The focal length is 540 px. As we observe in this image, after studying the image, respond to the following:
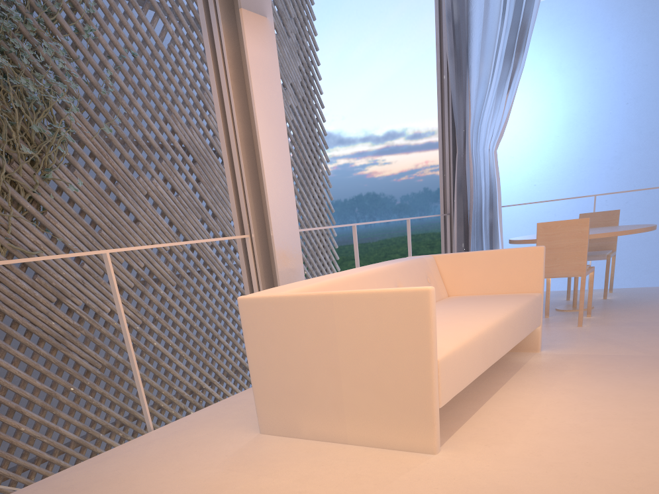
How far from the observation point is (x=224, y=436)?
137 centimetres

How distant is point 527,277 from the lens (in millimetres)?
1933

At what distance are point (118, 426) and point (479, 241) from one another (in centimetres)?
242

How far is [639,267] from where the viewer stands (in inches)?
337

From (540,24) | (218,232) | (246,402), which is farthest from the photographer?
(540,24)

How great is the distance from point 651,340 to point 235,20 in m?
1.68

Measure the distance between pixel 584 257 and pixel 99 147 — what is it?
2576mm

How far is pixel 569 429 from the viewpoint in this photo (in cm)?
117

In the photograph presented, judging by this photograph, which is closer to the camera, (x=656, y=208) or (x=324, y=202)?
(x=324, y=202)

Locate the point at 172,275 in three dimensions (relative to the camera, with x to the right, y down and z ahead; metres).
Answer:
(-1.02, 0.18, 3.75)

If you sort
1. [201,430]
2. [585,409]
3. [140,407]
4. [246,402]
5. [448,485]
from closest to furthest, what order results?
[448,485] → [585,409] → [201,430] → [246,402] → [140,407]

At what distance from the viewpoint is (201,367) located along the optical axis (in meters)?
3.85

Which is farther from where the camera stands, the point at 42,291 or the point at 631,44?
the point at 631,44

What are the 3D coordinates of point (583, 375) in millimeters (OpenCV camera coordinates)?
(745, 353, 1576)

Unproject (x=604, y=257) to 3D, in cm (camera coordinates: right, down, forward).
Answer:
(136, 5, 288)

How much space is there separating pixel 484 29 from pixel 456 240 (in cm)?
99

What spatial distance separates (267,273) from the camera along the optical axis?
1997mm

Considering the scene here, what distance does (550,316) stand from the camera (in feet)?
8.46

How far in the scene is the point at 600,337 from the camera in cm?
204

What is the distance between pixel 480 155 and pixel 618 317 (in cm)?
138

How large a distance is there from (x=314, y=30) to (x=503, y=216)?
4830 millimetres

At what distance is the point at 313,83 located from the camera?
19.3ft

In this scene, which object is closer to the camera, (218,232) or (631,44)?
(218,232)
